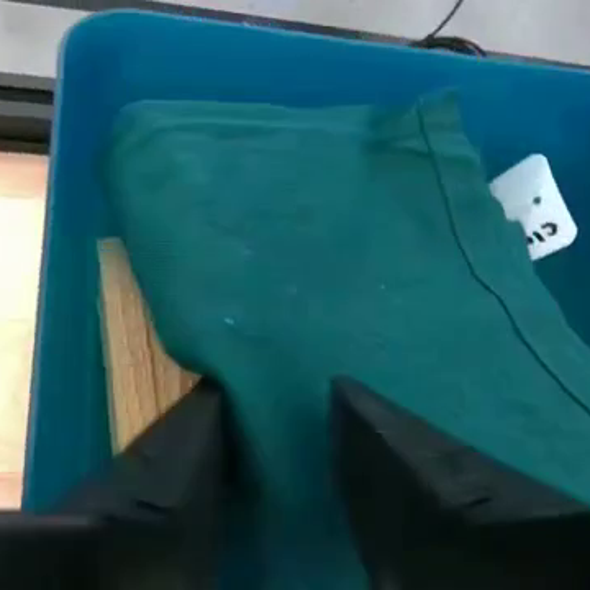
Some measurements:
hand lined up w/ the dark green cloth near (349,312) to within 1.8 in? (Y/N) Y
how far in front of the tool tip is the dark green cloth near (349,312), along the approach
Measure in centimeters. about 2.4 cm
